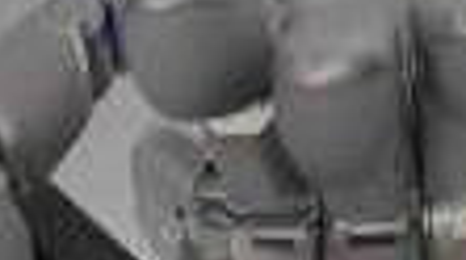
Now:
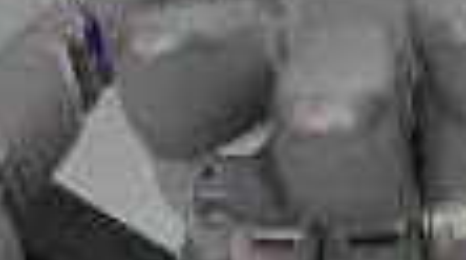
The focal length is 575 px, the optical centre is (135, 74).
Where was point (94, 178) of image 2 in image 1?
[94, 190]
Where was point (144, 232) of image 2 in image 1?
[140, 256]
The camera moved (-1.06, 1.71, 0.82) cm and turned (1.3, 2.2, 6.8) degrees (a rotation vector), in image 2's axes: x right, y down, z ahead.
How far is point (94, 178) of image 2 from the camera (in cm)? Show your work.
In image 1: (94, 190)
Lens distortion: too large to triangulate
Estimated depth ~ 32.5 cm
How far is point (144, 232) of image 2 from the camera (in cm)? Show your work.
In image 1: (140, 256)
Lens distortion: too large to triangulate
Estimated depth ~ 32.2 cm
